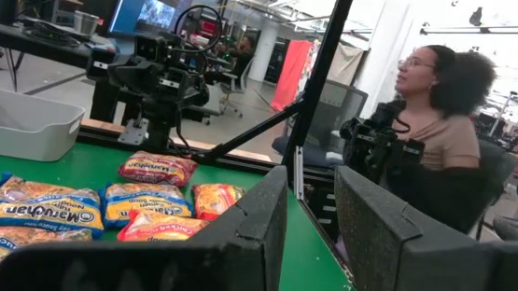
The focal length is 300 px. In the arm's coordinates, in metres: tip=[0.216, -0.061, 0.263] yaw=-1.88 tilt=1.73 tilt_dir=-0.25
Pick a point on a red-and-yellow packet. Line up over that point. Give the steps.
Red-and-yellow packet: pixel (152, 226)
Where the gripper would land: below the image
Offset right in the image ≈ -0.131 m
Offset up in the image ≈ 0.282 m
Image right, in the arm's axes = (cos(yaw), sin(yaw)) = (cos(-1.88), sin(-1.88)) = (-0.304, -0.953)
Image up, in the arm's axes = (-sin(yaw), cos(yaw)) = (0.953, -0.304)
Move = offset right * image right + offset up * image up = -0.131 * (-0.304, -0.953) + 0.282 * (0.953, -0.304) = (0.309, 0.039) m
Goal = tip + move = (0.216, -0.061) + (0.309, 0.039) = (0.525, -0.022) m
Length of the move = sqrt(0.309^2 + 0.039^2) = 0.311 m
Lined up already (within 0.02 m)? 0.311 >= 0.02, so no
